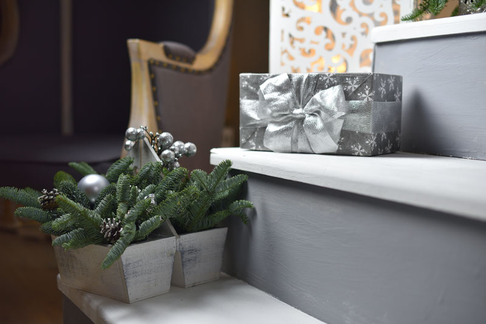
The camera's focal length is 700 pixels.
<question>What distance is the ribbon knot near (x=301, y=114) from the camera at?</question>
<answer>46.2 in.</answer>
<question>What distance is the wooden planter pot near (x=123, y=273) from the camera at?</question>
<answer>42.4 in.</answer>
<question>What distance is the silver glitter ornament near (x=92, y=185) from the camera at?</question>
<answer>46.6 in.</answer>
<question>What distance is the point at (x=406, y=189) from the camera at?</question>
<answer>36.0 in.</answer>
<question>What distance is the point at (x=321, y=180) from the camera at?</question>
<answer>40.3 in.</answer>
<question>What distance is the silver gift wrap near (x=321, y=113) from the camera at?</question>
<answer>45.5 in.</answer>
